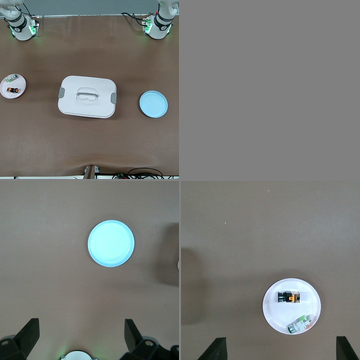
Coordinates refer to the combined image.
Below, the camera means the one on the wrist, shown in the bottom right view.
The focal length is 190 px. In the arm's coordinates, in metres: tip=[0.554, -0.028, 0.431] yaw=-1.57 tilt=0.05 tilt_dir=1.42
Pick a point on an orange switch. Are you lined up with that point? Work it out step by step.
Orange switch: at (290, 297)
Going straight down, the gripper lands at: (295, 276)
Gap right in the picture ≈ -0.015 m
Gap up in the picture ≈ -0.061 m
Picture right, in the arm's axes = (cos(yaw), sin(yaw)) = (cos(-1.57), sin(-1.57)) = (0.001, -1.000)
Picture up, in the arm's axes = (-sin(yaw), cos(yaw)) = (1.000, 0.001)
Move = gap right × picture right + gap up × picture up = -0.015 × (0.001, -1.000) + (-0.061) × (1.000, 0.001) = (-0.061, 0.015) m
Goal = tip + move = (0.554, -0.028) + (-0.061, 0.015) = (0.493, -0.013) m
Length of the move = √((-0.061)² + 0.015²) = 0.063 m
Lined up (within 0.02 m)? 0.063 ≥ 0.02, so no
